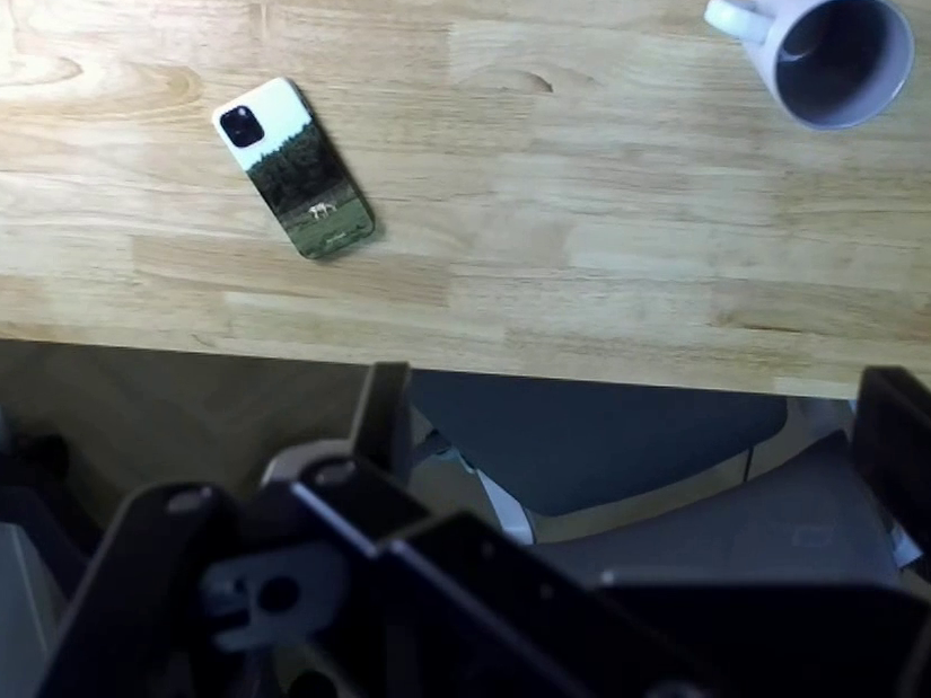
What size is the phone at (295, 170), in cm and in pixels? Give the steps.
Actual span ≈ 14.9 cm
Opposite edges: (246, 93), (344, 247)
Span in the image = √((344 − 246)² + (247 − 93)²) = 183 px
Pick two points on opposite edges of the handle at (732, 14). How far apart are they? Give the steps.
Actual span ≈ 4.2 cm
Opposite edges: (708, 4), (768, 31)
Span in the image = √((768 − 708)² + (31 − 4)²) = 66 px
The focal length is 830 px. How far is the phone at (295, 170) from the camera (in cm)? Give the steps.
Depth = focal length × actual span / span in the image = 830 × 14.9 / 183 = 67.6 cm
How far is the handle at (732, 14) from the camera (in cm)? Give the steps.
Depth = focal length × actual span / span in the image = 830 × 4.2 / 66 = 52.8 cm
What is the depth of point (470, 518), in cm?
9.7
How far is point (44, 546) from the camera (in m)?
1.60
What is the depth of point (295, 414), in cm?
169.4
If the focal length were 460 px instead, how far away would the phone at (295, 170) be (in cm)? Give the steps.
Depth = focal length × actual span / span in the image = 460 × 14.9 / 183 = 37.5 cm
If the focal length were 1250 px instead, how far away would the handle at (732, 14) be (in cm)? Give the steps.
Depth = focal length × actual span / span in the image = 1250 × 4.2 / 66 = 79.5 cm
